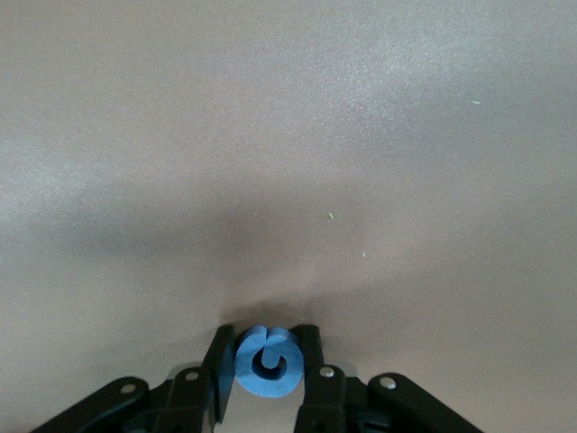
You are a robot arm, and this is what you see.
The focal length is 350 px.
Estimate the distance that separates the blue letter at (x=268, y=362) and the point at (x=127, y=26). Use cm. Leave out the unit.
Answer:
14.6
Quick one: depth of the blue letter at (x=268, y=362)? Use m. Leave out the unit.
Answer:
0.150
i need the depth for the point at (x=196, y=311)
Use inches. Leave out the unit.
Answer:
6.0
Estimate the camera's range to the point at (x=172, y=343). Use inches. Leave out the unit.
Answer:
6.1
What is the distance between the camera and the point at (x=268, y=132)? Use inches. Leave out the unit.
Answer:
5.5
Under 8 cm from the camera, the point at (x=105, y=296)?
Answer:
no
